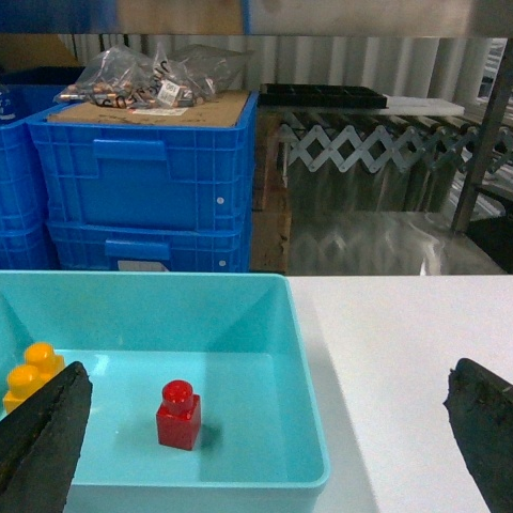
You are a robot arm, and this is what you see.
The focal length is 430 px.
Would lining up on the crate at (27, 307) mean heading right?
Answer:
no
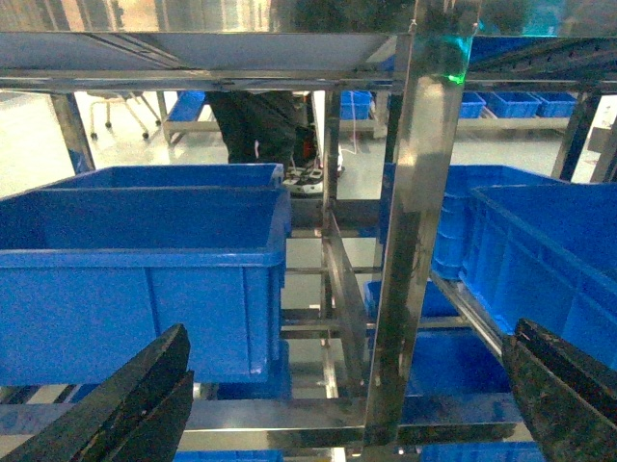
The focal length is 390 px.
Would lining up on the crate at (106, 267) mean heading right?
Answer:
no
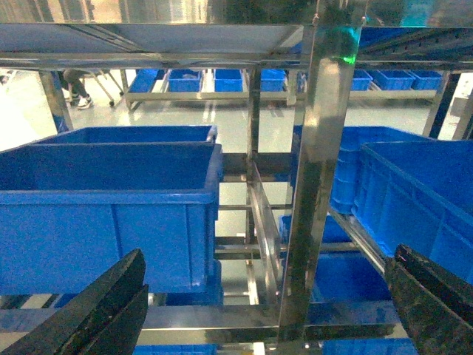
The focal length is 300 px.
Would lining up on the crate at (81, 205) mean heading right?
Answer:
no
